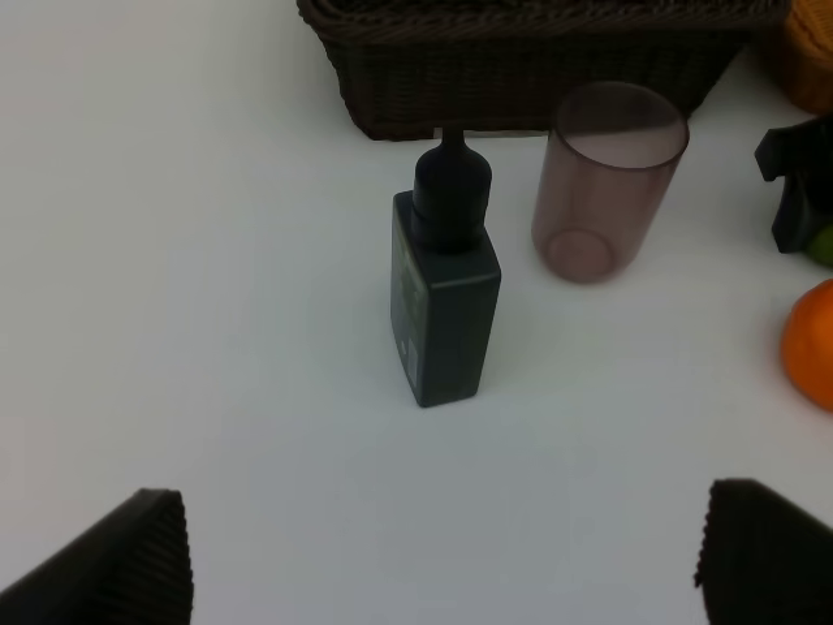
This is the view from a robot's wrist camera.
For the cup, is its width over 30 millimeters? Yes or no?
yes

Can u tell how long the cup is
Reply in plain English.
Based on the photo, the length of the cup is estimated at 113 millimeters.

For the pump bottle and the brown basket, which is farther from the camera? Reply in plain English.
Between the pump bottle and the brown basket, the object deeper in the scene is the brown basket.

